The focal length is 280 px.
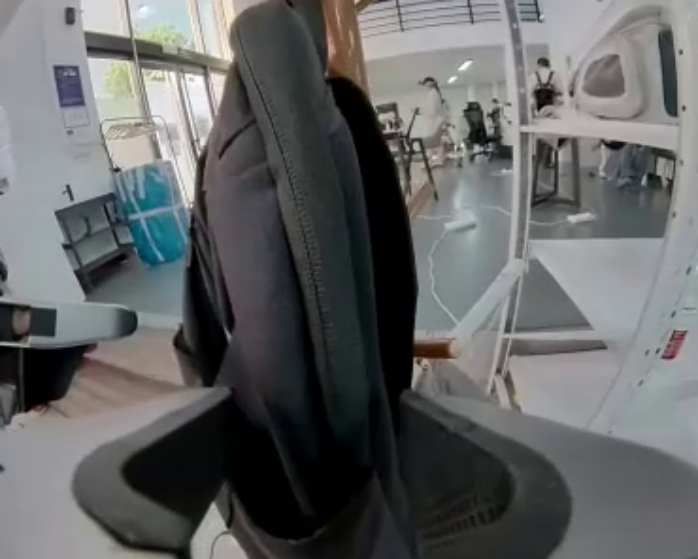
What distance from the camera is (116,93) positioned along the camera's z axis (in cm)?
235.2

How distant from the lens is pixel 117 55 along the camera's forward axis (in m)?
2.22

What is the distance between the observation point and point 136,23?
7.574ft

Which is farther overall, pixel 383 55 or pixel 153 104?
pixel 383 55

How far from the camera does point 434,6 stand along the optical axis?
12.917 ft

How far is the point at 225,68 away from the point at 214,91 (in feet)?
2.03

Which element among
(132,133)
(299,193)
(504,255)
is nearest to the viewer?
(299,193)

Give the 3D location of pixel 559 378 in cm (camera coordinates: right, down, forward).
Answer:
(77.4, 37.0, 91.3)

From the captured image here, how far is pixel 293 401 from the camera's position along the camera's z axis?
0.08 m

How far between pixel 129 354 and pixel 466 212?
8.519 feet

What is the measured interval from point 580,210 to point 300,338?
2772mm

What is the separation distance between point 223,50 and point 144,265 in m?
4.43

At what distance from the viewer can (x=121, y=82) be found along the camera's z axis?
239.9 cm

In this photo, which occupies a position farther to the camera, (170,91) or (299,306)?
(170,91)

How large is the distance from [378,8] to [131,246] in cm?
596.7

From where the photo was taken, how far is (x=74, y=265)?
5.683 feet

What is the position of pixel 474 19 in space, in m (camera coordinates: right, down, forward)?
(2.471, -4.724, 3.886)

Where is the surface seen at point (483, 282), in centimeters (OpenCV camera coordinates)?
(66.8, 2.0, 135.6)

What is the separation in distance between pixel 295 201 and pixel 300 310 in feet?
0.10

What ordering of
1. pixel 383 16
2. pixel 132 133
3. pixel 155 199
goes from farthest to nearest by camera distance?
pixel 383 16, pixel 132 133, pixel 155 199

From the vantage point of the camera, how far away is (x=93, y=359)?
1.29m

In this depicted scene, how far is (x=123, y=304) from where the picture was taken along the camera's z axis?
1.64 meters

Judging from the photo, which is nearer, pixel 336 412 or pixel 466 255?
pixel 336 412
